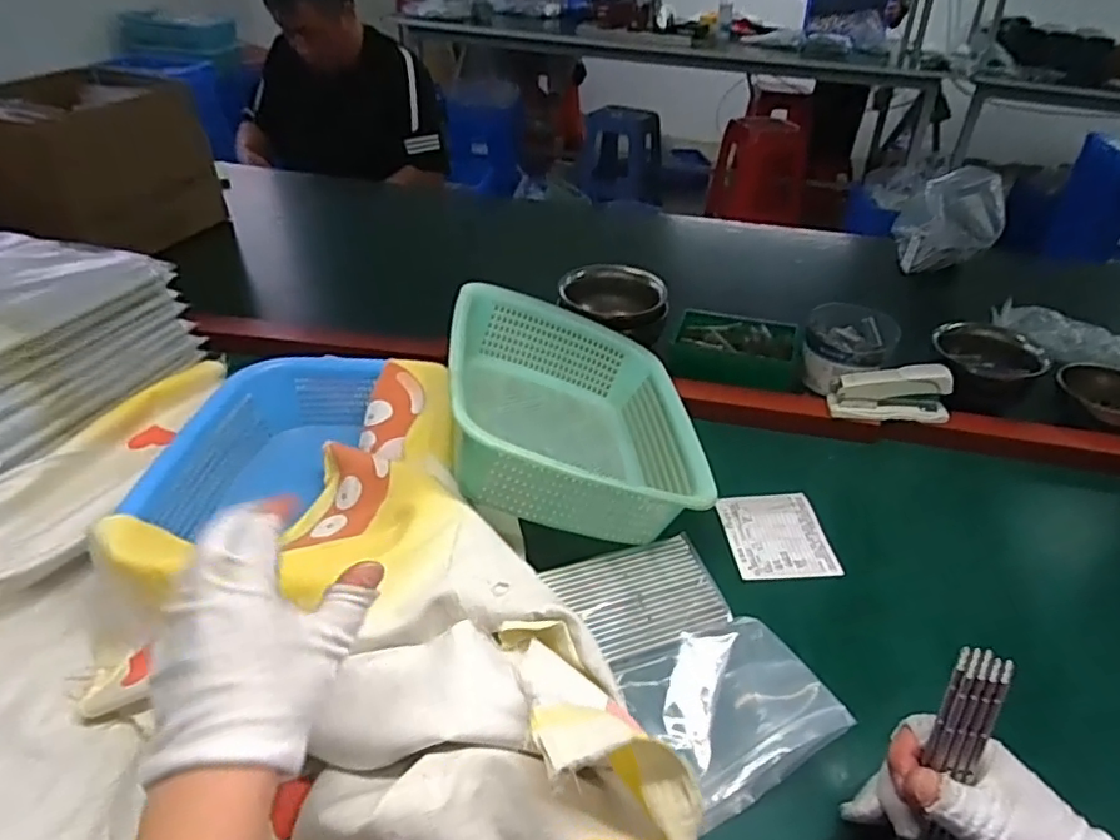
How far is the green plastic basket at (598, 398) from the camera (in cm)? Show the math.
Edges: (454, 474), (713, 475)
Actual span ≈ 24.1 cm
Span in pixels = √((713 - 454)² + (475 - 474)²) = 259 px
Focal length ≈ 700 px
Distance = focal length · actual span / span in pixels = 700 · 24.1 / 259 = 65.1 cm
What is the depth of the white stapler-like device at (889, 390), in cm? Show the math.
Edges: (831, 390), (951, 393)
Actual span ≈ 12.9 cm
Span in pixels = √((951 - 831)² + (393 - 390)²) = 120 px
Distance = focal length · actual span / span in pixels = 700 · 12.9 / 120 = 75.2 cm
